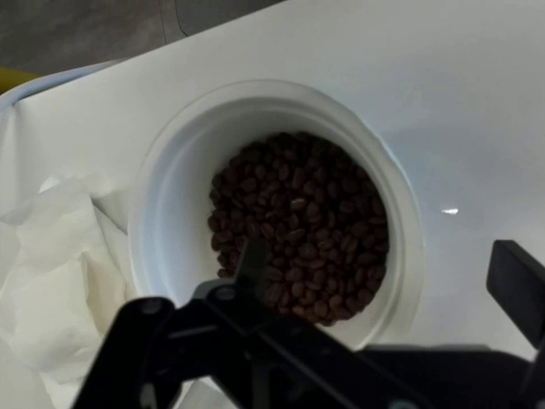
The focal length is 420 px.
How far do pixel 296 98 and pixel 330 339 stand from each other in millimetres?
122

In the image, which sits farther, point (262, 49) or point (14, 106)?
point (14, 106)

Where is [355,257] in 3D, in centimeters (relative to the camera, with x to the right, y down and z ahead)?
(4.3, 2.8, 21.5)

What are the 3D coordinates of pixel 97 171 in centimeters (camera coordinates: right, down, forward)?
(-12.6, -2.4, 31.0)

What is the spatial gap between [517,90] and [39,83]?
1.105 feet

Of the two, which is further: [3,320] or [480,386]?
[3,320]

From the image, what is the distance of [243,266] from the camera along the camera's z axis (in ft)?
0.436

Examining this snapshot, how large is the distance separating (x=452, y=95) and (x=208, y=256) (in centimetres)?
16.6

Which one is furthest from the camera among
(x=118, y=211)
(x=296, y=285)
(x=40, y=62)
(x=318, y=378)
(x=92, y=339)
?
(x=40, y=62)

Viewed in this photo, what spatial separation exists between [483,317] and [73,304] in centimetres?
25.4

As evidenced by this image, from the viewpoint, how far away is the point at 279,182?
0.745 ft

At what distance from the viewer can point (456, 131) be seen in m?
0.202

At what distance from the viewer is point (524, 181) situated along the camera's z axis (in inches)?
7.52

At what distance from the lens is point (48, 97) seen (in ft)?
1.070

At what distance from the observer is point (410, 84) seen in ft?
0.690

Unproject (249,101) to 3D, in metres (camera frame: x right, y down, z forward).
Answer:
(-0.011, -0.048, 0.196)

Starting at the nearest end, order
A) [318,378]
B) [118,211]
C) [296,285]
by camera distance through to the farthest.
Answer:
1. [318,378]
2. [296,285]
3. [118,211]

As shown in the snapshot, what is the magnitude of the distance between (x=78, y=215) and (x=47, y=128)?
80 millimetres

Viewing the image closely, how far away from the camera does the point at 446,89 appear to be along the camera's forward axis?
7.98 inches

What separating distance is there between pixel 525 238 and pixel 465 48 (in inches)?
3.79

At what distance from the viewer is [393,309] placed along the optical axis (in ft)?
0.577

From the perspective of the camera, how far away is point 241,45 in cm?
25.1

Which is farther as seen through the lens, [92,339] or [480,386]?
[92,339]
